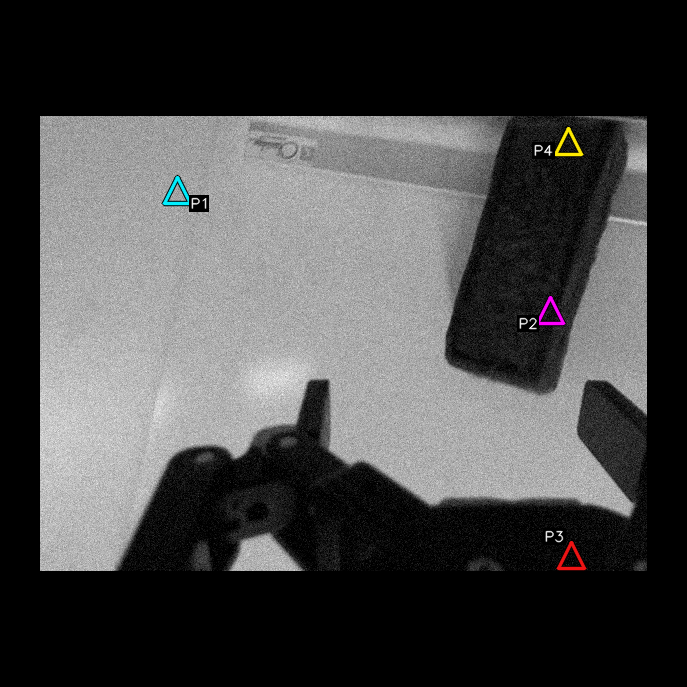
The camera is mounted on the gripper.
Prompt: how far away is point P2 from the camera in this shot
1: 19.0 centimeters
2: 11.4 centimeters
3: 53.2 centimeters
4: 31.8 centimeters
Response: 1

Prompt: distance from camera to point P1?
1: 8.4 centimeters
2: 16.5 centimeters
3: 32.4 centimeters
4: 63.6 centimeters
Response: 3

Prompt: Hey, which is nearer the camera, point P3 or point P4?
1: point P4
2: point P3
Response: 2

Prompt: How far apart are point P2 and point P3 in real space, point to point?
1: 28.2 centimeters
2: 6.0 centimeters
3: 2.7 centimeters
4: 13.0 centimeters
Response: 4

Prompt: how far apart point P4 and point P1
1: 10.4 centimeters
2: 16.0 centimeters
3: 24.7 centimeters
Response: 3

